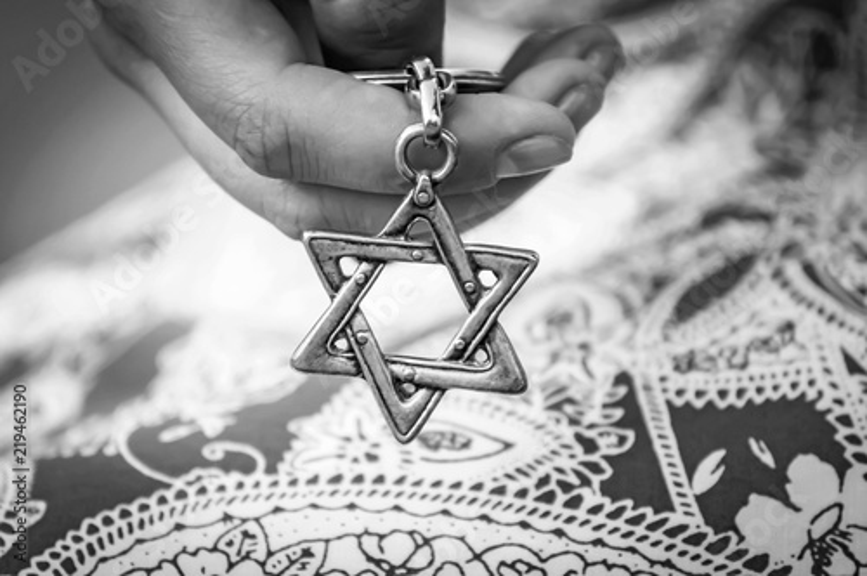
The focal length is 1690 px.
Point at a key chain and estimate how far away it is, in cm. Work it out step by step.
Position in the image: (396, 245)
Endpoints: (406, 439), (430, 61)
Size in the image = sqrt((430 - 406)**2 + (439 - 61)**2) = 379 px
Physical size ~ 7.3 cm
Depth = focal length * physical size / size in the image = 1690 * 7.3 / 379 = 32.6 cm
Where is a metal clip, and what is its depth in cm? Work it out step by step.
Position in the image: (429, 99)
Endpoints: (422, 58), (436, 146)
Size in the image = sqrt((436 - 422)**2 + (146 - 58)**2) = 89 px
Physical size ~ 1.7 cm
Depth = focal length * physical size / size in the image = 1690 * 1.7 / 89 = 32.3 cm
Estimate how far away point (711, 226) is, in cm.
45.9
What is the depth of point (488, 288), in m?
0.33
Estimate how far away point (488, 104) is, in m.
0.32
